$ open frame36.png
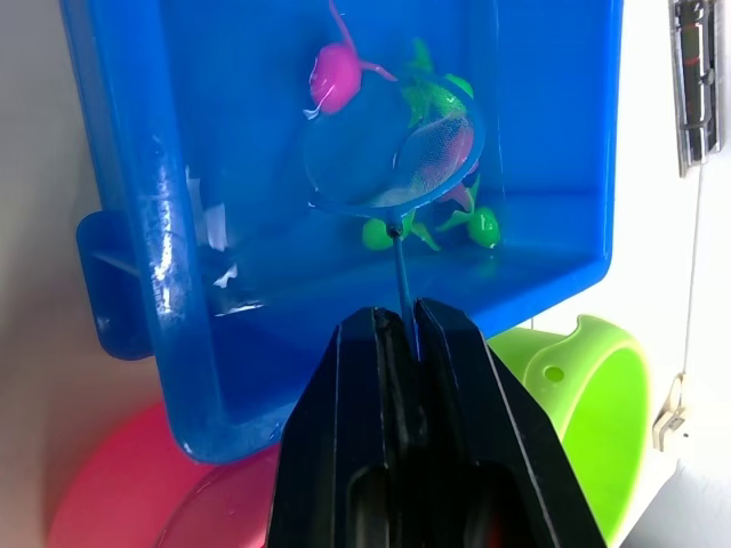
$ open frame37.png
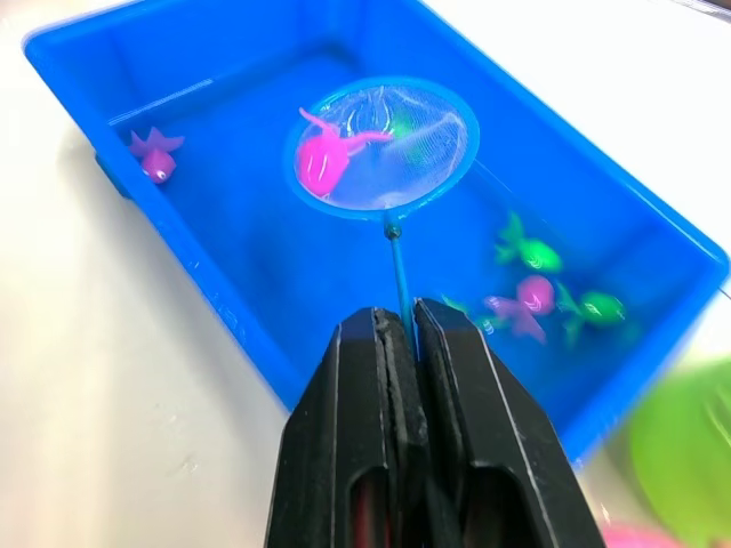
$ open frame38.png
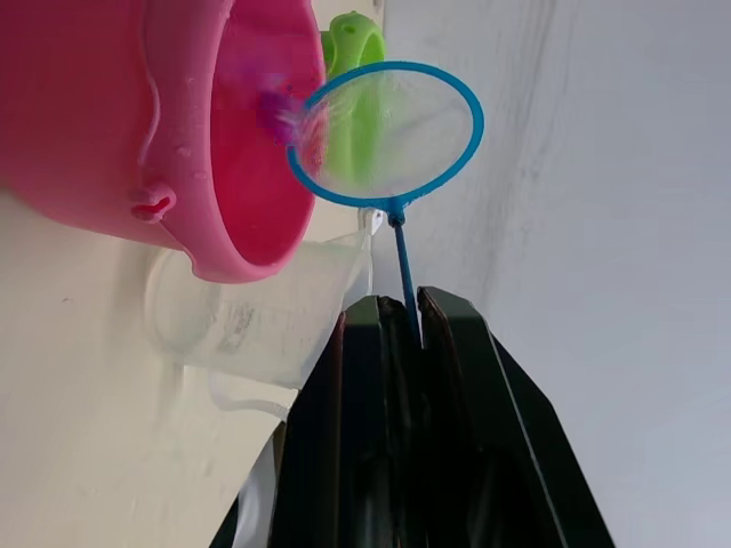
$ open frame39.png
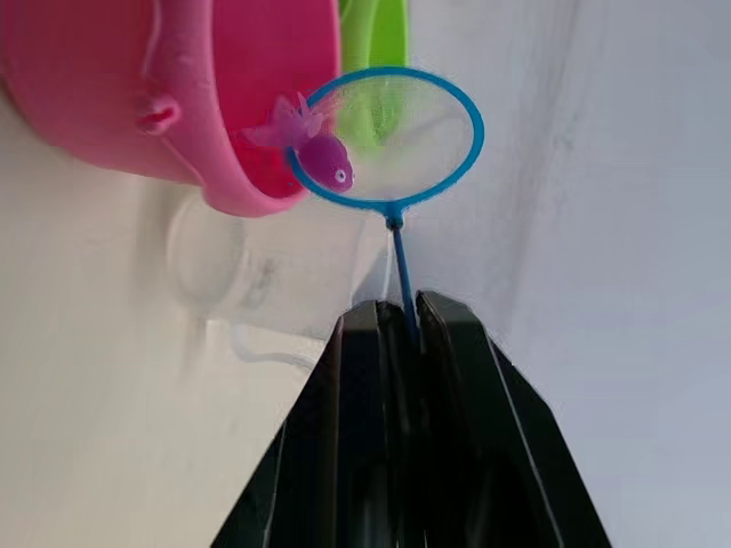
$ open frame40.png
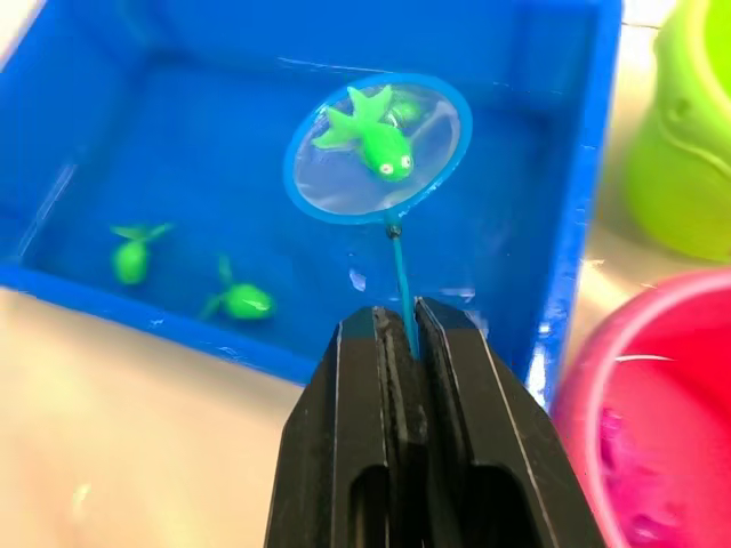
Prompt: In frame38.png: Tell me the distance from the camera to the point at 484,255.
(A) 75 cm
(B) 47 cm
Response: A

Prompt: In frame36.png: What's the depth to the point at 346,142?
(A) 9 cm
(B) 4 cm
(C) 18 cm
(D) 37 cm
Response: C

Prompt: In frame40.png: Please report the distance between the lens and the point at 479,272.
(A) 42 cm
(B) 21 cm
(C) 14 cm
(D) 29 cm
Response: B

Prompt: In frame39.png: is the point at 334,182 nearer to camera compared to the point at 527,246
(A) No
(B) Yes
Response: B

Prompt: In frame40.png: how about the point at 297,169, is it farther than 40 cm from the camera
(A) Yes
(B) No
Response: B

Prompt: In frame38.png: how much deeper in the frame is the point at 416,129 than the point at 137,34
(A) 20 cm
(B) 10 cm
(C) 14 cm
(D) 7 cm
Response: D

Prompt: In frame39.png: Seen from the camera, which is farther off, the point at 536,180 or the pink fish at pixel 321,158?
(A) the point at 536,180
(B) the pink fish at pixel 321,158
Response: A

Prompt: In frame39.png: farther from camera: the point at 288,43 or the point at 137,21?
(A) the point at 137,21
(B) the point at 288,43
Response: B

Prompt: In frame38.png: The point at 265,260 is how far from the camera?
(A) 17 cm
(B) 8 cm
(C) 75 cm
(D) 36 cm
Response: A

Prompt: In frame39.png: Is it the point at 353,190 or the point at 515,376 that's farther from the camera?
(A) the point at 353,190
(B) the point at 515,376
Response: A

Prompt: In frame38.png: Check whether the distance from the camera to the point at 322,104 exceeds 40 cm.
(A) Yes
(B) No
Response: B

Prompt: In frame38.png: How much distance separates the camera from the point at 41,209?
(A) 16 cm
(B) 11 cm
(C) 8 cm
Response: A

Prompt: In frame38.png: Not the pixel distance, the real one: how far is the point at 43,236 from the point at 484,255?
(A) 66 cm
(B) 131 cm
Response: A

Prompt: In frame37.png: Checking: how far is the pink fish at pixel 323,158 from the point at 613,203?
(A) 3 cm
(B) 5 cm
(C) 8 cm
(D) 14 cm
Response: D

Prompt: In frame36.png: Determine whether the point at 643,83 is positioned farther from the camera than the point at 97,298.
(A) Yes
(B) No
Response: A

